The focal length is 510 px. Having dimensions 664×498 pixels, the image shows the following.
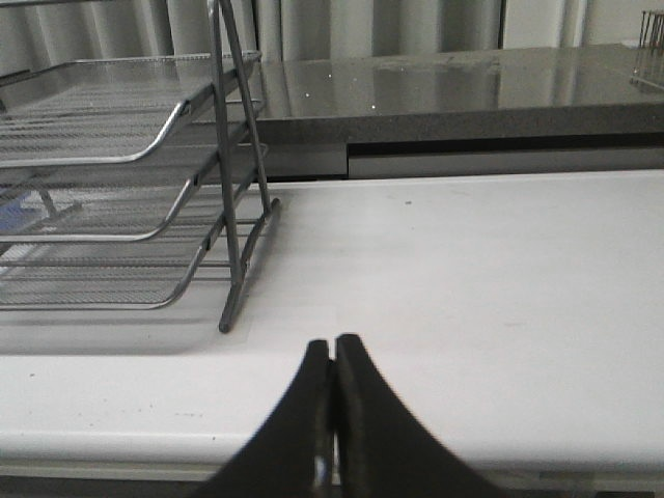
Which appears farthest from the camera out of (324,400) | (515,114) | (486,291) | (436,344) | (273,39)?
(273,39)

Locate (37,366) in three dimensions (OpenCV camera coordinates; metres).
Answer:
(-0.236, 0.105, 0.418)

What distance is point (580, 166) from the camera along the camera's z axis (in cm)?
72.7

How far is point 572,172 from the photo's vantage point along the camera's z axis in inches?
28.58

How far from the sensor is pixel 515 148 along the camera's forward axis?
0.729 m

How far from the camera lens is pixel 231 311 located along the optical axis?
1.505ft

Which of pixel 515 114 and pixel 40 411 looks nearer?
pixel 40 411

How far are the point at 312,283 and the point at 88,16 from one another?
1.099 m

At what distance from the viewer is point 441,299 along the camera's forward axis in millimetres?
472

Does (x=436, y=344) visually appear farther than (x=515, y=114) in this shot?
No

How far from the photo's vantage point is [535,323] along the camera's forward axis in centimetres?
43.2

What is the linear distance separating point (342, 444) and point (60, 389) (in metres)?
0.374

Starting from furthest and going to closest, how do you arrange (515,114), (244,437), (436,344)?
(515,114) > (436,344) > (244,437)

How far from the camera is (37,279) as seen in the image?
539 millimetres

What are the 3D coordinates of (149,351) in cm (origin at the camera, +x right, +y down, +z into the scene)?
(-14.9, 9.5, 42.9)

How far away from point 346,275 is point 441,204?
20.5 centimetres

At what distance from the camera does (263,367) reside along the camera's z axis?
0.402m

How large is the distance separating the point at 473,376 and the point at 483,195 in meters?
0.345

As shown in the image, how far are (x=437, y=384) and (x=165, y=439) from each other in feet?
0.637

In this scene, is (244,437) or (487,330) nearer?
(244,437)

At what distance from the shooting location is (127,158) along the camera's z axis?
0.369 meters

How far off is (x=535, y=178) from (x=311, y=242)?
0.343 m

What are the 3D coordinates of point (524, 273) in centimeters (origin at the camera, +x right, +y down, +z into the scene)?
(19.2, 3.6, 50.3)
